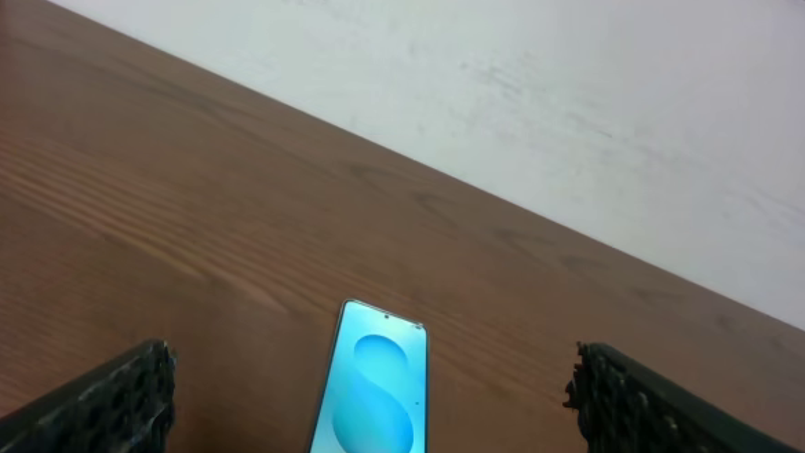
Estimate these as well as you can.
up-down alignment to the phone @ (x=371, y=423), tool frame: down: 158 mm
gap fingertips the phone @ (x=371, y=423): 193 mm
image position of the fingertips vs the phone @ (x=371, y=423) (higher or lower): higher
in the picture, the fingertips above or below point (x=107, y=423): above
